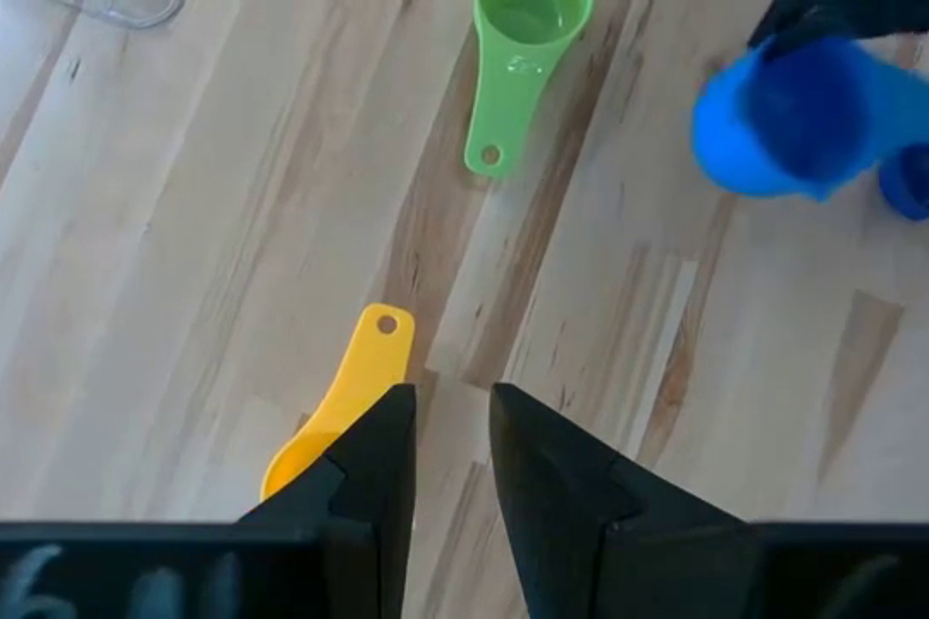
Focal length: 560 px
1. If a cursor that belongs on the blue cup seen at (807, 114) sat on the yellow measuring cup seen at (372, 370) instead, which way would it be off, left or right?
left
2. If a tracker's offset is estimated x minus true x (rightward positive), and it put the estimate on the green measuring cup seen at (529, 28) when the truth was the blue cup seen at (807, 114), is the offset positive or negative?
negative
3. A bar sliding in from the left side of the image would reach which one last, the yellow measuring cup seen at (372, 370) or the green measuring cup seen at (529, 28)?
the green measuring cup
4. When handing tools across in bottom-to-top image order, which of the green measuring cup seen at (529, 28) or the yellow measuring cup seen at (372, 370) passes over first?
the yellow measuring cup
